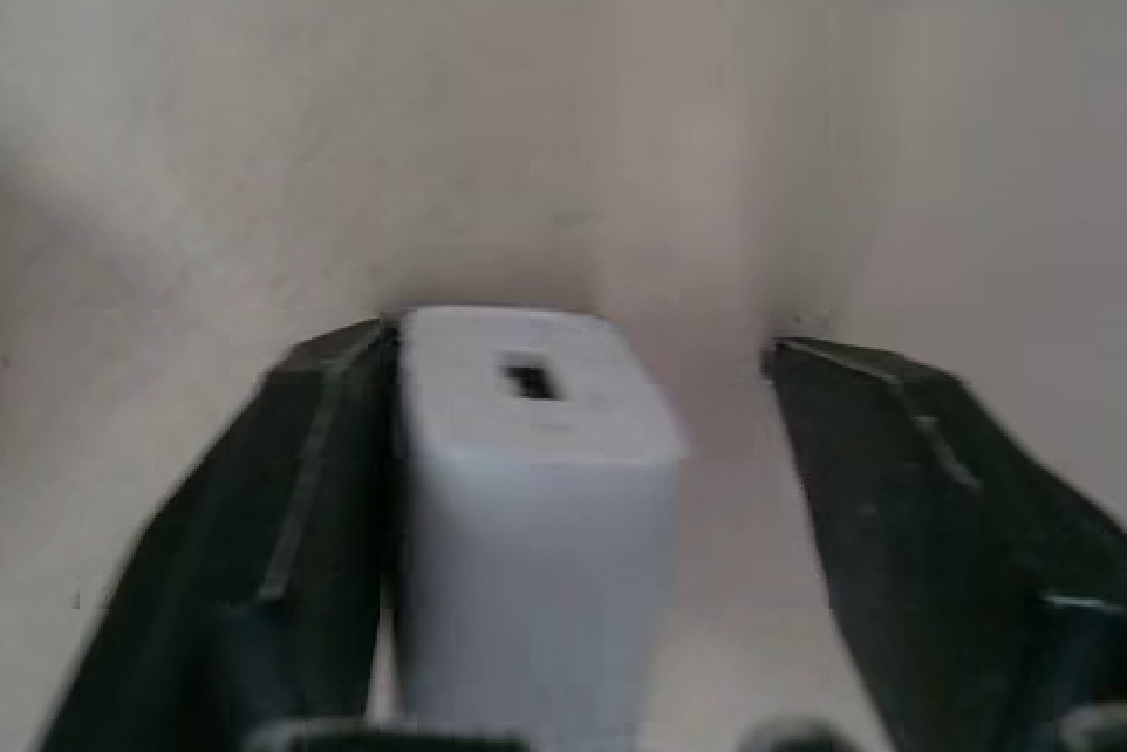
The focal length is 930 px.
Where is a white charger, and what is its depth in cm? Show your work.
Pixel: (542, 436)
Edges: (404, 551), (674, 554)
Size in pixels = sqrt((674 - 404)^2 + (554 - 551)^2) = 270 px
True size ≈ 2.4 cm
Depth = focal length * true size / size in pixels = 930 * 2.4 / 270 = 8.3 cm
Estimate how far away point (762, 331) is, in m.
0.108
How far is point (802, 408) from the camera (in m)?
0.098
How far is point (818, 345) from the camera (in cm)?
10.0
